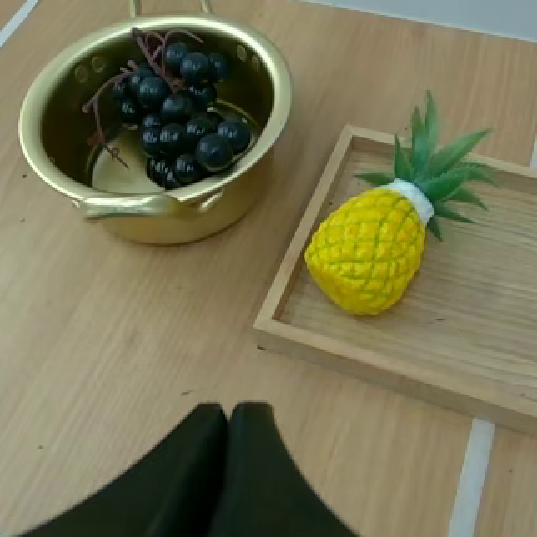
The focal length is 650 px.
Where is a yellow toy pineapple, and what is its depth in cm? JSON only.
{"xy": [364, 250], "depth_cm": 33.0}
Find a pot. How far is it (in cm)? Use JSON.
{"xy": [112, 195], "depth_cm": 33.8}
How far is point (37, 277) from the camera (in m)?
0.412
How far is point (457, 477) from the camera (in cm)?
32.9
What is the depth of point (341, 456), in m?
0.339
